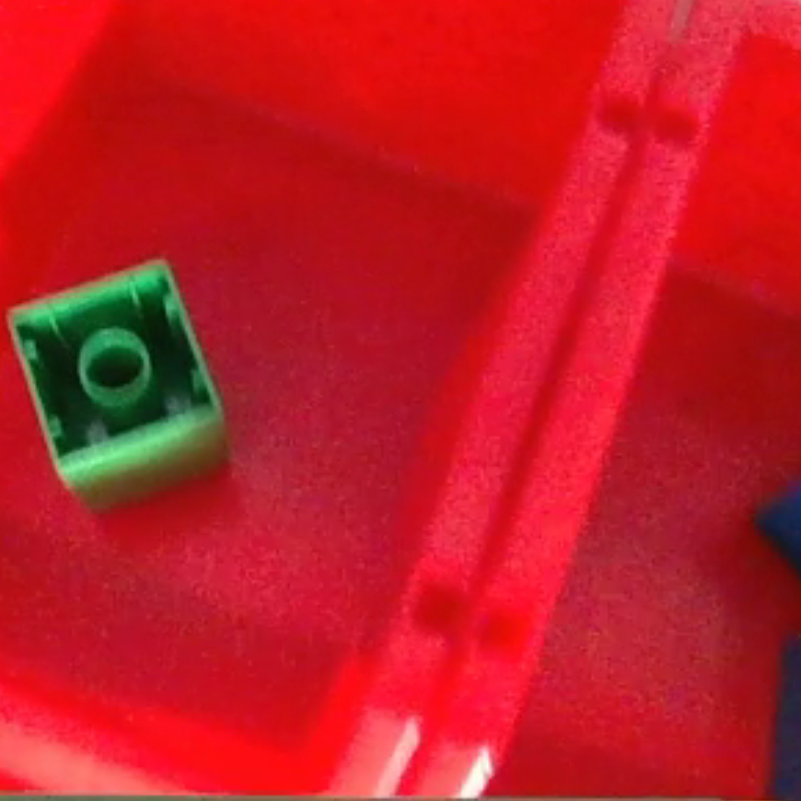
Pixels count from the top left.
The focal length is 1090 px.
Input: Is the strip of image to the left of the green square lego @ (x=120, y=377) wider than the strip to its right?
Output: No
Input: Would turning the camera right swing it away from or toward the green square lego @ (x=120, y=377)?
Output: Away from
